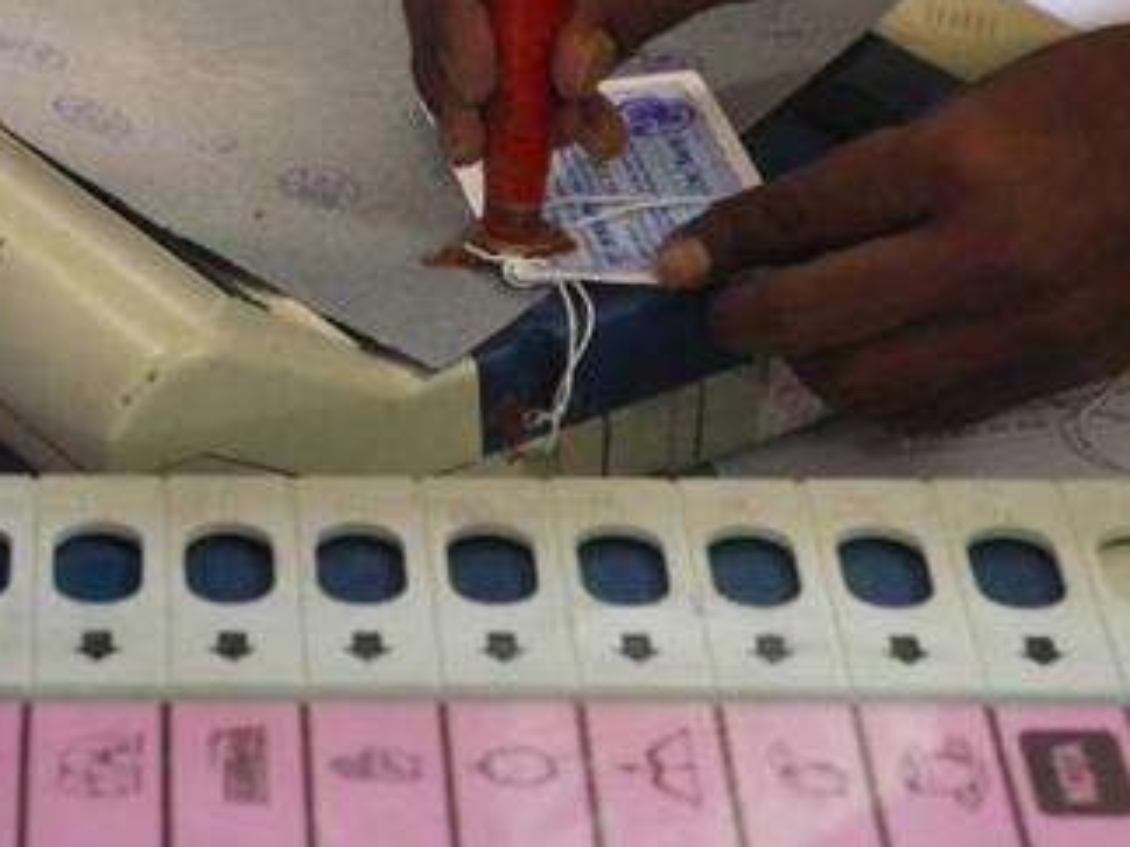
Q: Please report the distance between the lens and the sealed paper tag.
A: 99.1 centimeters.
